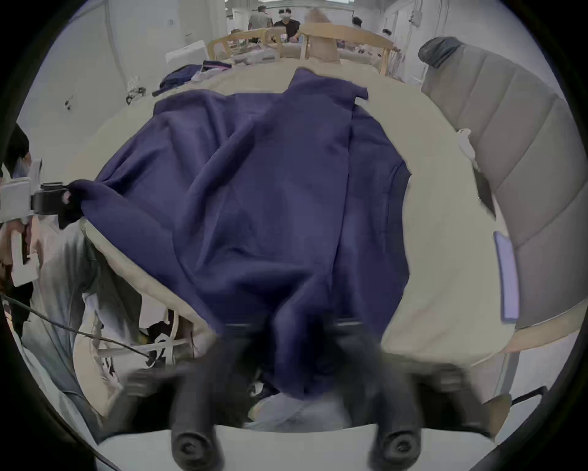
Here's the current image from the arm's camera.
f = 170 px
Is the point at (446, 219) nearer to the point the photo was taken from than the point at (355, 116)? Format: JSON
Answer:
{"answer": true}
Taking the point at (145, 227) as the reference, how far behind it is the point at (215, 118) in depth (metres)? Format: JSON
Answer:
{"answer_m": 0.075}
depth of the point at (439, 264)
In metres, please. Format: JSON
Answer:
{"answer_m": 0.152}
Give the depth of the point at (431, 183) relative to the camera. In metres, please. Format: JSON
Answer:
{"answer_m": 0.205}
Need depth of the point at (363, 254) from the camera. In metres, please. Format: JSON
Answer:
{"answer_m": 0.150}
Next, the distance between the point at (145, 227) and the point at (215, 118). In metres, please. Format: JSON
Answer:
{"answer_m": 0.207}
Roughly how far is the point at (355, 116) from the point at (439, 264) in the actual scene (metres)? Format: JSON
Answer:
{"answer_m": 0.259}
